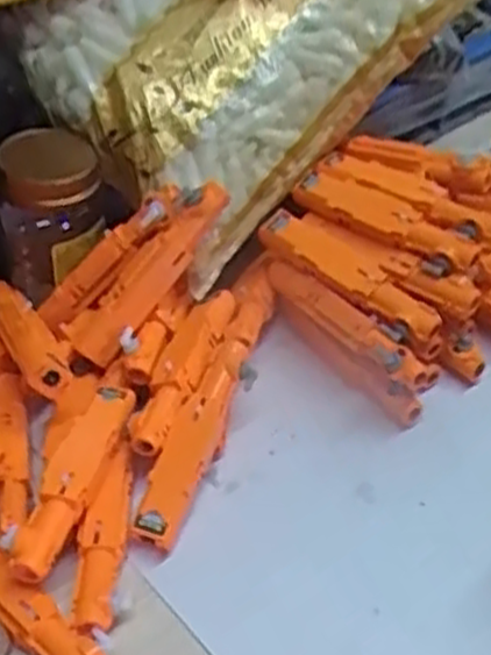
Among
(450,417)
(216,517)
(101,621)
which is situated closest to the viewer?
(101,621)

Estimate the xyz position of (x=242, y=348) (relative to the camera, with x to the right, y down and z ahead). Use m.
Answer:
(-0.002, 0.012, 0.504)

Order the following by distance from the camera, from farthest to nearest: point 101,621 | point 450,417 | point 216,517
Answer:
point 450,417
point 216,517
point 101,621

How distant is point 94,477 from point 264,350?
6.27 inches

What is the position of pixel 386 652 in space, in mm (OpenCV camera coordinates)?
(65, 149, 401)

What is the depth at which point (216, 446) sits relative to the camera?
0.470 m

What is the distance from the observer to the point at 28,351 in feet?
1.513

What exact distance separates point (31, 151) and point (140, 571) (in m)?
0.254

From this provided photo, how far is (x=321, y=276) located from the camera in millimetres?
522

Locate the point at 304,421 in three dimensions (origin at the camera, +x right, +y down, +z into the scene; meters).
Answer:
(0.033, 0.054, 0.511)

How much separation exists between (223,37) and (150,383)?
21.7 centimetres

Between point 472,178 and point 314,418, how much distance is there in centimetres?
17.9

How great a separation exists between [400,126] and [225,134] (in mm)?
217

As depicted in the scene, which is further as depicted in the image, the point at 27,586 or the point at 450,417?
the point at 450,417

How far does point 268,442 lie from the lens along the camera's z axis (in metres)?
0.498

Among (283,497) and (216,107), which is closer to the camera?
(283,497)

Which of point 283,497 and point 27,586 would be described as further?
point 283,497

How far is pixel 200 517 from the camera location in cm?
45.7

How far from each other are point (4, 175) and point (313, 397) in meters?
0.218

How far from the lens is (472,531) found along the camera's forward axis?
0.449 metres

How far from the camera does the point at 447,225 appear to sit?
539 mm

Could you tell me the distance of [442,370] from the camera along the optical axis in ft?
1.721

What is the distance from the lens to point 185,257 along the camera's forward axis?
0.524 m
